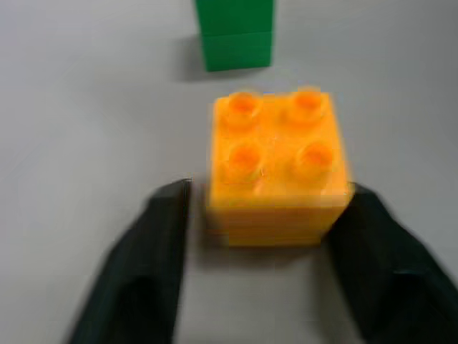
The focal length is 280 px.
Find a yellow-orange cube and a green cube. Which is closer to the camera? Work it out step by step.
Yellow-orange cube: pixel (275, 165), depth ≈ 7.2 cm
Green cube: pixel (235, 30), depth ≈ 12.1 cm
Compare the depths: 7.2 < 12.1
Closer: yellow-orange cube
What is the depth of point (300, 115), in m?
0.08
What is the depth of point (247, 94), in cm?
8.3
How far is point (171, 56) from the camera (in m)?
0.15
